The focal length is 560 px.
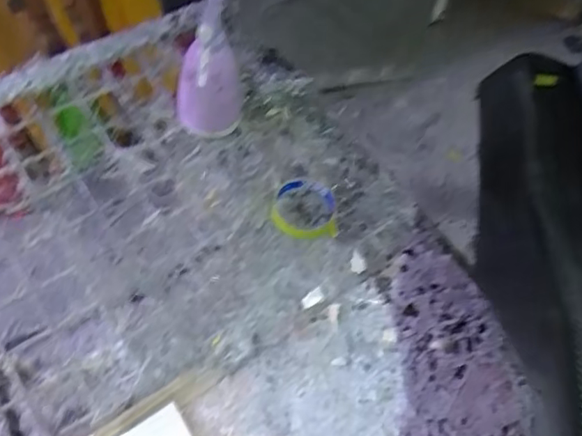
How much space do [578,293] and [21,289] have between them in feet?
1.88

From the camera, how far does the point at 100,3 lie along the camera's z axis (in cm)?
146.4

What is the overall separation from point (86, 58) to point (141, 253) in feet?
1.05

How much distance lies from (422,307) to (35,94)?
0.58 m

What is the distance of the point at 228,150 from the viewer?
76.7 cm

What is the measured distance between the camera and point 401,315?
2.191 ft

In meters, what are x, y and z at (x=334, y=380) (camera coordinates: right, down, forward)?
(0.049, 0.182, 0.626)

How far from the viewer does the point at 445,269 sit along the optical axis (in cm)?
69.1

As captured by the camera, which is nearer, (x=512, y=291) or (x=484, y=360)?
(x=512, y=291)

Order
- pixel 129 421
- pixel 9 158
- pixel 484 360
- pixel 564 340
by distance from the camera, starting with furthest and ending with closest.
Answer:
1. pixel 9 158
2. pixel 484 360
3. pixel 129 421
4. pixel 564 340

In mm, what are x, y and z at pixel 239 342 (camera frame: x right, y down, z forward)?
(-59, 142, 640)

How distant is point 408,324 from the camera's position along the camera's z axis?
663 millimetres

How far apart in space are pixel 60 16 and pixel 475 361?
1.26 m

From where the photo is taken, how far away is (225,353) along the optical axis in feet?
2.07

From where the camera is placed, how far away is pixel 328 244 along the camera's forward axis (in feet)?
2.33

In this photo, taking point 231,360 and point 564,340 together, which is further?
point 231,360

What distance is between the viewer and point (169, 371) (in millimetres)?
621

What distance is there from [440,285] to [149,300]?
35.2 centimetres

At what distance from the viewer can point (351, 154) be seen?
30.43 inches

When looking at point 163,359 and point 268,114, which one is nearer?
point 163,359

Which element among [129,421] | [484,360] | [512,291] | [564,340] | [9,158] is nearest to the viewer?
[564,340]

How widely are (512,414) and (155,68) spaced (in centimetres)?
64.7

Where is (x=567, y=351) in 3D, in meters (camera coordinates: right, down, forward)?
(0.188, 0.090, 0.374)
